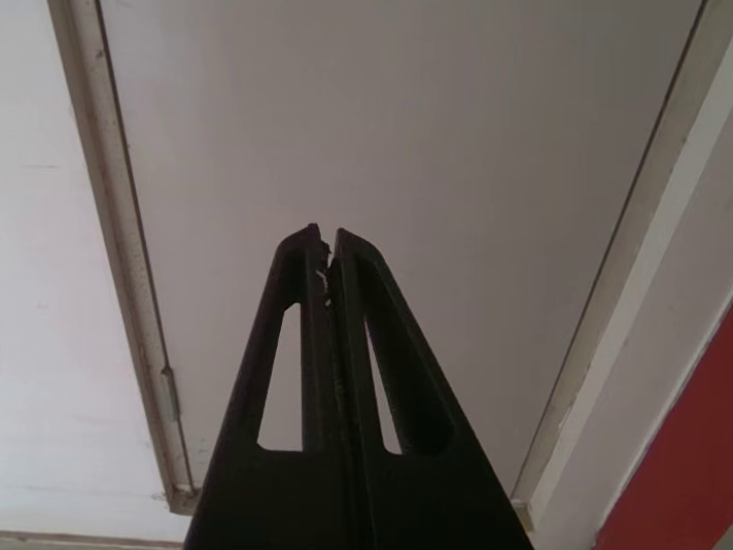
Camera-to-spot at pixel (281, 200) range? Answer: 690 mm
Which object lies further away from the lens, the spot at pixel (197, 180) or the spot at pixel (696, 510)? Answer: The spot at pixel (696, 510)
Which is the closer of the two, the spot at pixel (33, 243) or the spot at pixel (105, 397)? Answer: The spot at pixel (33, 243)
